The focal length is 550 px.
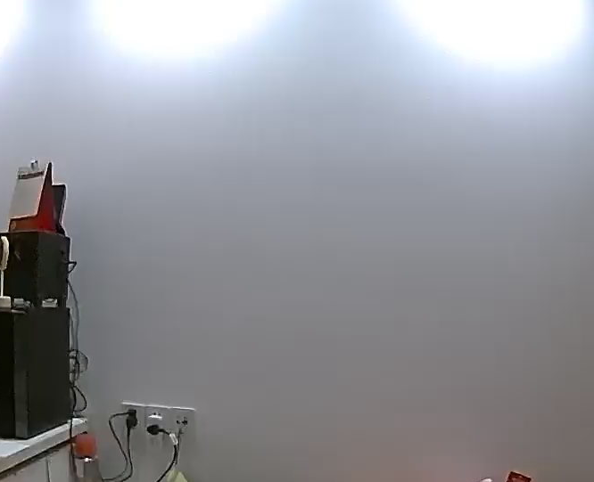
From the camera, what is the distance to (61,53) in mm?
1818

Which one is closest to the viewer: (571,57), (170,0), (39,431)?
(39,431)

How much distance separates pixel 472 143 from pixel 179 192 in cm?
91.3

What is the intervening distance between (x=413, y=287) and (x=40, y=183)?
1135mm

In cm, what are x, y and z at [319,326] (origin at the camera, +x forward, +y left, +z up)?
(160.0, -6.6, -25.0)

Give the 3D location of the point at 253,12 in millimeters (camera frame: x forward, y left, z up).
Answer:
(1768, 147, 793)

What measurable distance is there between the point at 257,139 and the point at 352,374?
77.4cm

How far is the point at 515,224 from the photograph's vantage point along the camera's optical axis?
1602 mm

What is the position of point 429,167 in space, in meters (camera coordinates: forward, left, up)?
(1.645, -0.397, 0.236)

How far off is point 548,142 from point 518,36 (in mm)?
397

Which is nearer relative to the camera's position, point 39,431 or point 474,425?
point 39,431

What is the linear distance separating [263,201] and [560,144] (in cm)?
96.4

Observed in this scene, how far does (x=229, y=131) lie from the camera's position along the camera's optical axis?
1708 millimetres

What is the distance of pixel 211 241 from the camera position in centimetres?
166.1

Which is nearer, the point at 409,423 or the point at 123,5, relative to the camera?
the point at 409,423

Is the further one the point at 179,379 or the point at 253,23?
the point at 253,23

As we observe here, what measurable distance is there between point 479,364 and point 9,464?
133.8 cm

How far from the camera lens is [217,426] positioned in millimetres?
1582

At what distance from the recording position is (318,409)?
5.138ft

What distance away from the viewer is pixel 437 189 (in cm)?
163.3

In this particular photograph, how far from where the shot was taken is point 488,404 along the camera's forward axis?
153.1cm

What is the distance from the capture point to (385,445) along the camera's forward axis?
5.038 feet

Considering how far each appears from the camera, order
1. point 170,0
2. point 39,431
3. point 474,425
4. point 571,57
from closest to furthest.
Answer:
point 39,431 → point 474,425 → point 571,57 → point 170,0
